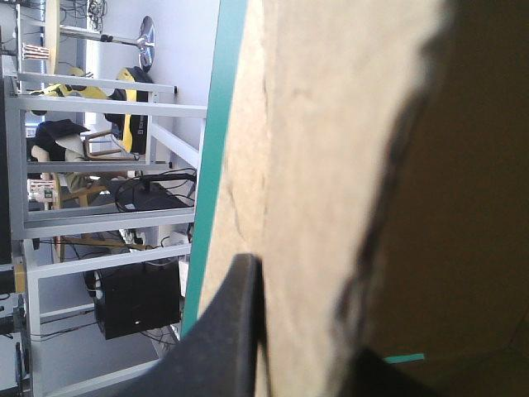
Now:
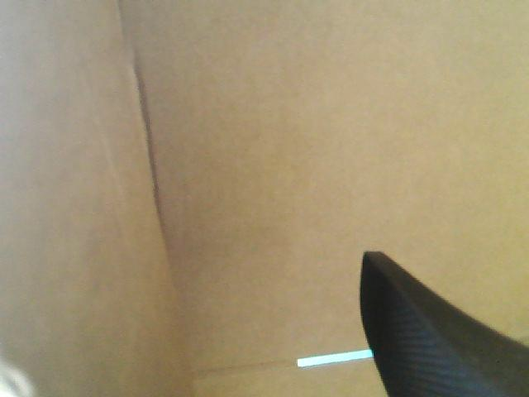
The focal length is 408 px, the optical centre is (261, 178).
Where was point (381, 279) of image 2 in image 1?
on the gripper
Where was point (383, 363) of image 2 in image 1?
on the gripper
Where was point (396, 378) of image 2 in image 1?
on the gripper
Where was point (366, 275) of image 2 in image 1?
on the gripper
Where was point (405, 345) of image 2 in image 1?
on the gripper
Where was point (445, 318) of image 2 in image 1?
on the gripper
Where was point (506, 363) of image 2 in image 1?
on the gripper
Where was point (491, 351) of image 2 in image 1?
on the gripper
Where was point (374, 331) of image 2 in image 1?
on the gripper
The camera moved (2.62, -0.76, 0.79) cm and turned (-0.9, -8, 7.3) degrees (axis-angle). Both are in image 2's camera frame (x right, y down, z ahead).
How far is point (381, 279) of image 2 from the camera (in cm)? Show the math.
In image 1: it moves with the camera, so can't triangulate
Depth ≈ 10.2 cm
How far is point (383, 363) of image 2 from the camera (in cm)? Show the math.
In image 1: it moves with the camera, so can't triangulate
Depth ≈ 10.4 cm
